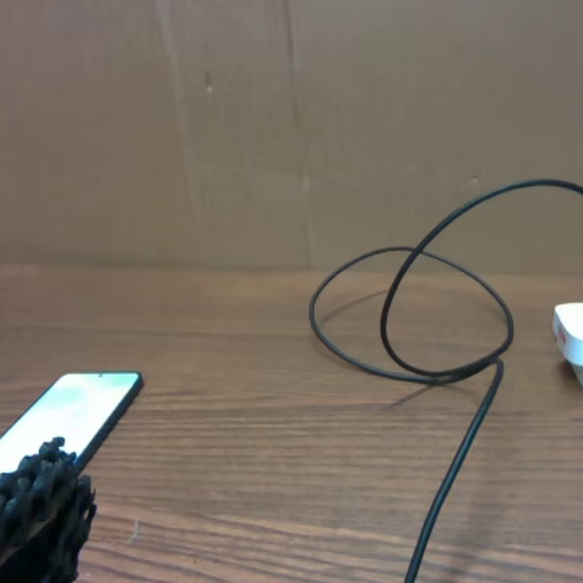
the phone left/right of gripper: left
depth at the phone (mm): 406
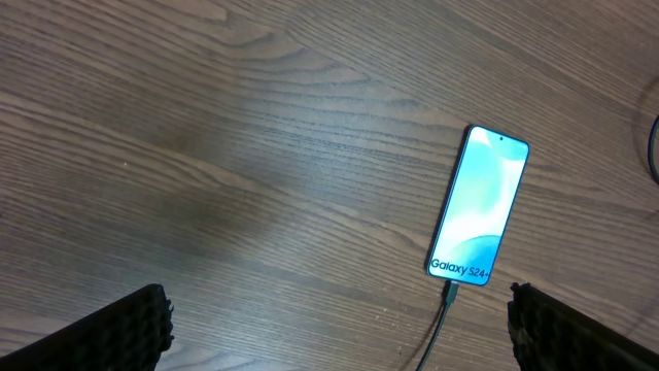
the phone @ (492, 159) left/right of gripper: right
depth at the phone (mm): 336
